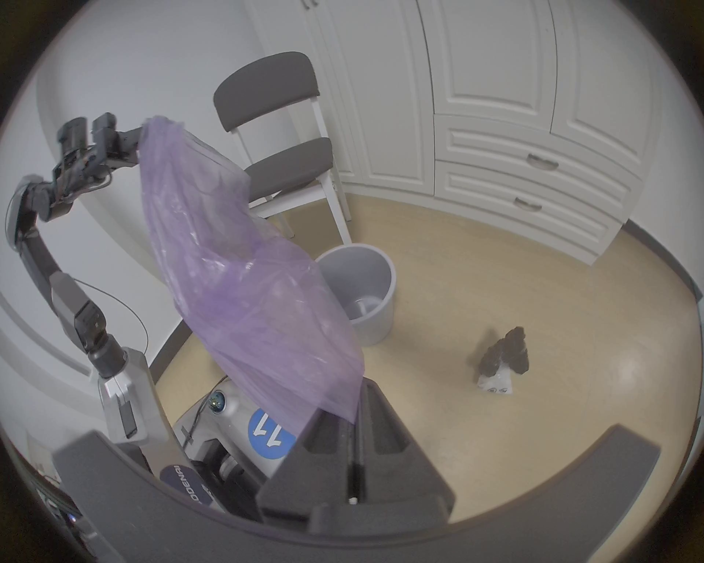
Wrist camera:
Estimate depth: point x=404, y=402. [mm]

452mm

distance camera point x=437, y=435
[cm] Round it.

38cm

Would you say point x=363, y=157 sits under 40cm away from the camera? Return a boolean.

False

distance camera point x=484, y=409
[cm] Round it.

38cm

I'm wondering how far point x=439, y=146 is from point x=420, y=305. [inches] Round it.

24in

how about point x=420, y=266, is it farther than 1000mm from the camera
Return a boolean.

False

